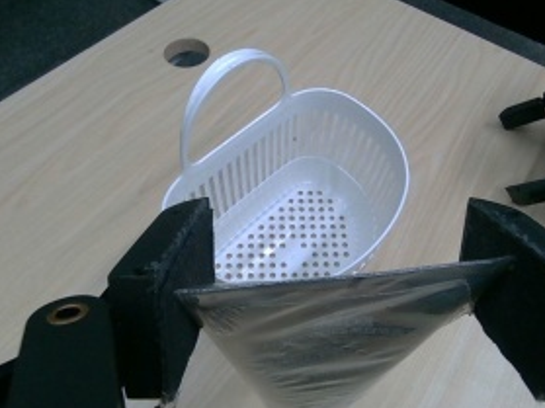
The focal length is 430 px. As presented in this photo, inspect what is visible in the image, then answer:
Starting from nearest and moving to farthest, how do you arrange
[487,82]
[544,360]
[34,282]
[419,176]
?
[544,360] < [34,282] < [419,176] < [487,82]

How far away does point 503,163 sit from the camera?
0.400 metres

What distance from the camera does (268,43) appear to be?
0.480m

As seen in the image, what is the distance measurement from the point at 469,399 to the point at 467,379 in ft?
0.042

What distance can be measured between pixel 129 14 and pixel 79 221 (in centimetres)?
138.1

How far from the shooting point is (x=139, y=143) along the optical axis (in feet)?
1.308

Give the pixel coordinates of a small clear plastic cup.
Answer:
(317, 346)

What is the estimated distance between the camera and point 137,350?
7.2cm

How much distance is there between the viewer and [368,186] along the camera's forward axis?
1.067 feet

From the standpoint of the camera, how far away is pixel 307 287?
2.65 inches

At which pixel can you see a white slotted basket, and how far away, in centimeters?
(278, 174), 34.8 centimeters

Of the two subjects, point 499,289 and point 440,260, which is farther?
point 440,260

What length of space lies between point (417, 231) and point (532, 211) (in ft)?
0.373

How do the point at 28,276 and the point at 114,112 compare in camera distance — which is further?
the point at 114,112

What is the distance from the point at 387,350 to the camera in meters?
0.085

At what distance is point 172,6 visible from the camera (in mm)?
511

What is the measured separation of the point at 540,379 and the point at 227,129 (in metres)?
0.367

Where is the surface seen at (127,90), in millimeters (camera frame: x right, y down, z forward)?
(-144, -114, 434)

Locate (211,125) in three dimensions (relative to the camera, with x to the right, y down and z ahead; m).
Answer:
(-0.058, -0.076, 0.414)
